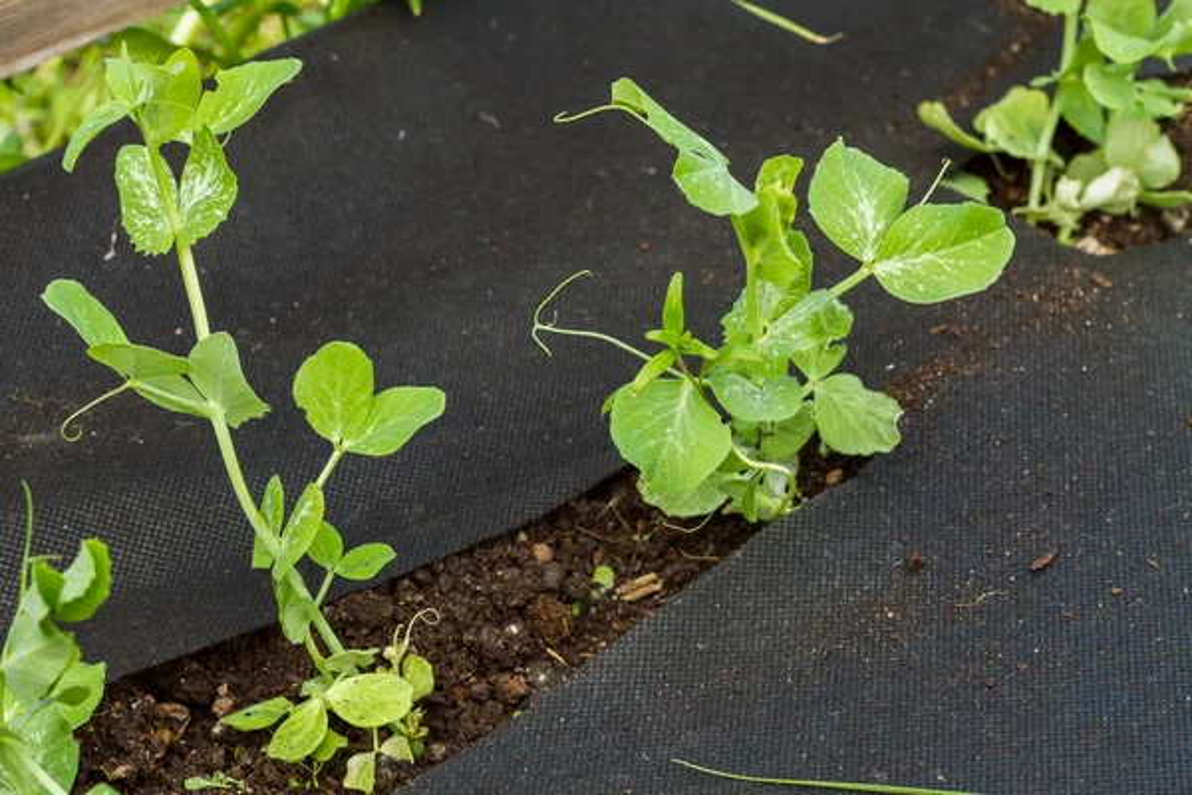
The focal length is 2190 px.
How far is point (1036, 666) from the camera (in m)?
0.744
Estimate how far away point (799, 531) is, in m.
0.786
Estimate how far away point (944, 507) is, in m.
0.789
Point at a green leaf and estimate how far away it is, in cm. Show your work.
Pixel: (692, 156)
Opposite edges: (618, 80), (742, 211)
Size in pixels = √((742 − 618)² + (211 − 80)²) = 180 px
Physical size ≈ 5.5 cm
Depth = focal length × physical size ÷ size in pixels = 2190 × 5.5 ÷ 180 = 66.9 cm
